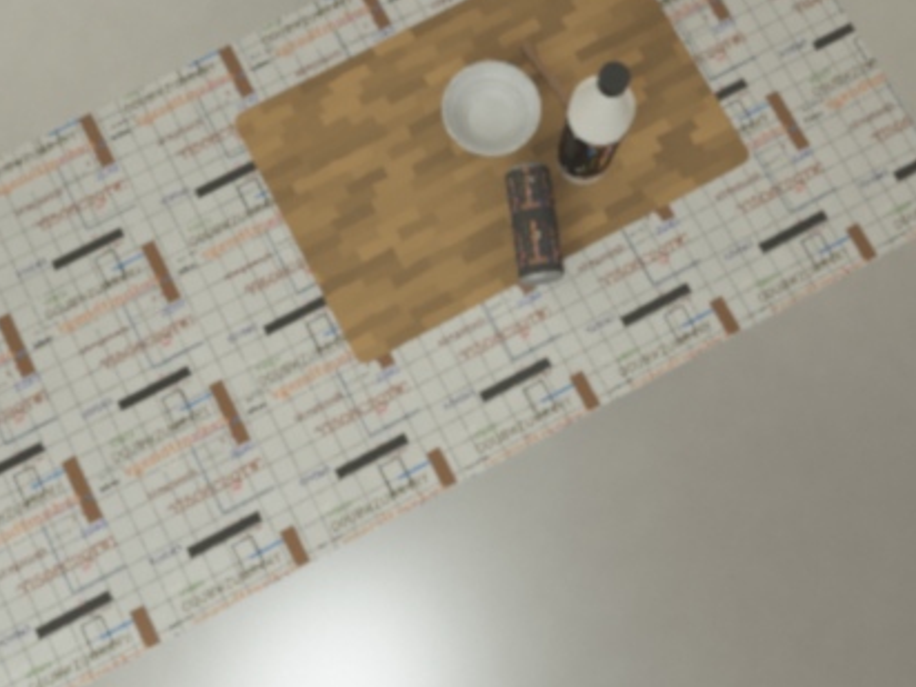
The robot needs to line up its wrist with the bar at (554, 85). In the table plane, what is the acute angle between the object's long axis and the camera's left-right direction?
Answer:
Roughly 53°.
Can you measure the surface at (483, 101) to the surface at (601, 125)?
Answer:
Roughly 21.4 cm.
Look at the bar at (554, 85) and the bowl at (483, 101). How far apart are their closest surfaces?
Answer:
Roughly 3.1 cm.
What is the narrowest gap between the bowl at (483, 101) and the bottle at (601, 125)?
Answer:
Roughly 3.1 cm.
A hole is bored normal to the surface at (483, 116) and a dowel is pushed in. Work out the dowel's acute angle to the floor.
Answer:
Roughly 89°.
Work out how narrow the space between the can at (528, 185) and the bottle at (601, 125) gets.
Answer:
Roughly 1.7 cm.
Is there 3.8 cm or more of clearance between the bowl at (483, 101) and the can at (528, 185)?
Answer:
No.
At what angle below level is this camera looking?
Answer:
Roughly 83°.
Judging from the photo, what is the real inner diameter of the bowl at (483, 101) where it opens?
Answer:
Roughly 11.1 cm.
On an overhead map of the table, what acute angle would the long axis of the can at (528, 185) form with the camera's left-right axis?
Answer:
Roughly 83°.
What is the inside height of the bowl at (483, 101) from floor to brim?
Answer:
Roughly 2.8 cm.
